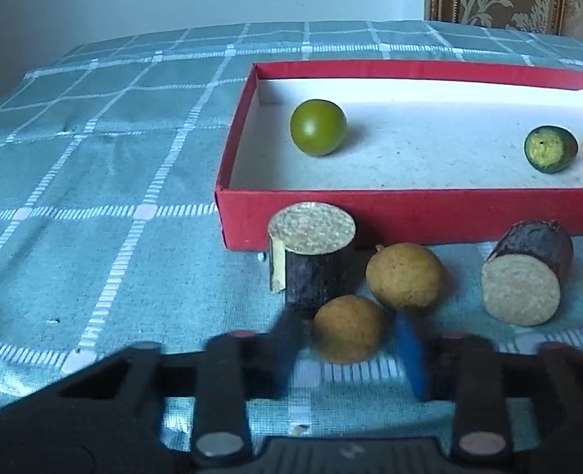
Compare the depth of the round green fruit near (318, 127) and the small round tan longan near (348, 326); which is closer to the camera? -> The small round tan longan is closer.
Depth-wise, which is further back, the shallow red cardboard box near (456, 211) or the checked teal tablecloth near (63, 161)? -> That would be the checked teal tablecloth.
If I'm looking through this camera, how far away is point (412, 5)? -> Somewhere near 0.806 meters.
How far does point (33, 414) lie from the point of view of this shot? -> Depth: 0.065 meters.
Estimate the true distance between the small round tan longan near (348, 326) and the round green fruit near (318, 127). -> Looks like 0.140 meters.
